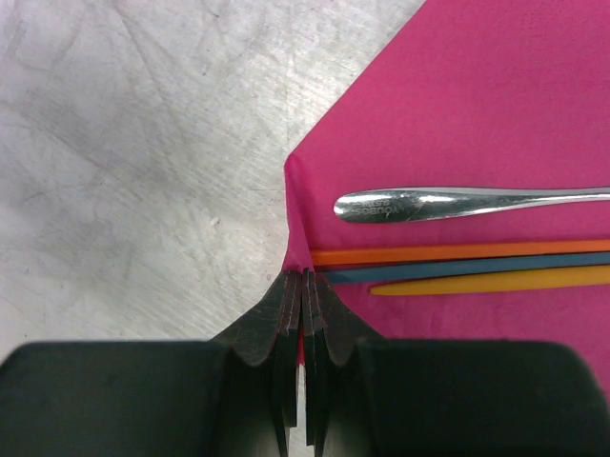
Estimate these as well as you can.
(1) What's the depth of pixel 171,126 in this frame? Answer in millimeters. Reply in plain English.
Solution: Maybe 183 mm.
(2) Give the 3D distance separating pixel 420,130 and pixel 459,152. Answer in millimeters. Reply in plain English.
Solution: It comes to 19 mm.
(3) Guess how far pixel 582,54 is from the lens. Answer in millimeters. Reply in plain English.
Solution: Close to 150 mm.
